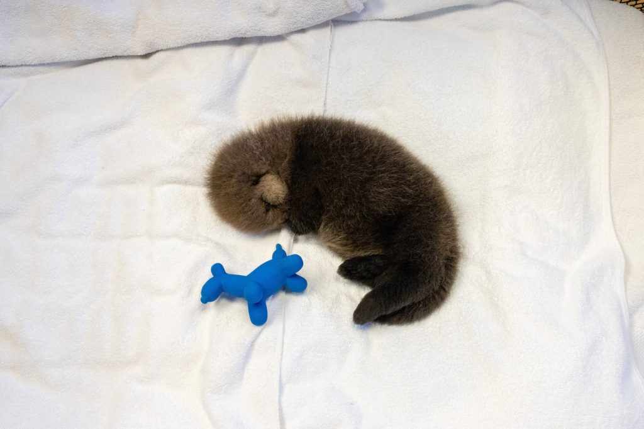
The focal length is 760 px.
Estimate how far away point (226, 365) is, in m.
0.909
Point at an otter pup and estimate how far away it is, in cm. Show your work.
Position in the image: (346, 207)
Opposite edges: (233, 137), (455, 274)
Span in the image = √((455 - 233)² + (274 - 137)²) = 261 px
Physical span ≈ 32.4 cm
Distance = focal length × physical span / span in the image = 760 × 32.4 / 261 = 94.3 cm
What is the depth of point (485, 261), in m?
0.981
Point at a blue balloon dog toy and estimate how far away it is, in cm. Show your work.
Position in the image: (258, 283)
Opposite edges: (202, 297), (301, 267)
Span in the image = √((301 - 202)² + (297 - 267)²) = 103 px
Physical span ≈ 12.4 cm
Distance = focal length × physical span / span in the image = 760 × 12.4 / 103 = 91.5 cm
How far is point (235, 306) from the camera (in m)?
0.948
